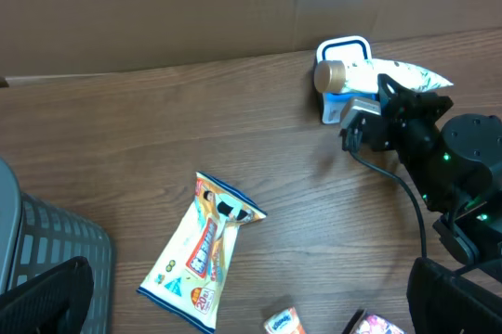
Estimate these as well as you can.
Aligning the TCP with the yellow snack bag at (182,284) requires a shift to the left.
The along-axis distance from the fingertips to the grey plastic basket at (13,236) works out to 5.0 in.
The approach-axis offset between the TCP and the yellow snack bag at (182,284) is 10.4 in.
The sideways correction needed to align the end effector with the grey plastic basket is 7.5 in left.
For the fingers to point right at the yellow snack bag at (182,284), the wrist-cam view says move down.
